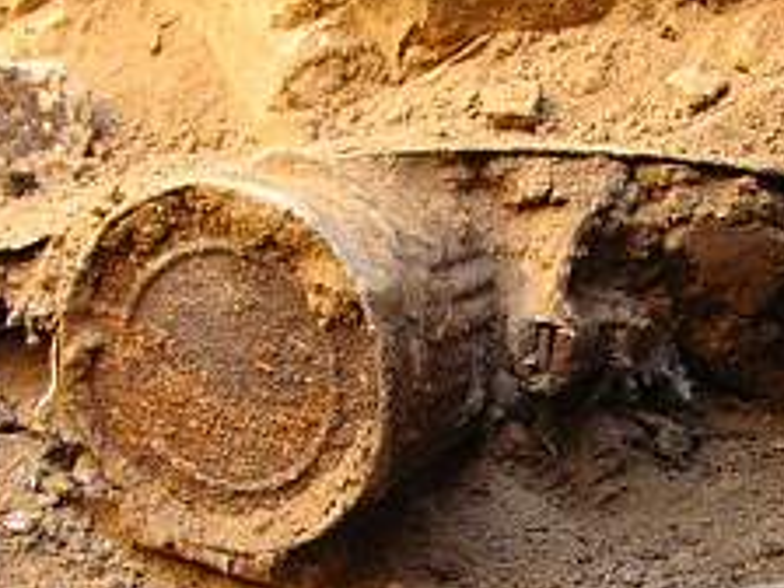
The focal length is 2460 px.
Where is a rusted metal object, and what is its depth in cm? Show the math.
Location: (271, 355)
Endpoints: (78, 439), (488, 257)
Apparent size = √((488 - 78)² + (439 - 257)²) = 449 px
True size ≈ 16.0 cm
Distance from the camera = focal length · true size / apparent size = 2460 · 16.0 / 449 = 87.7 cm
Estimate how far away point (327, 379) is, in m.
0.867
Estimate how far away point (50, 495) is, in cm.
91.9
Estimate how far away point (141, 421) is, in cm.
89.8
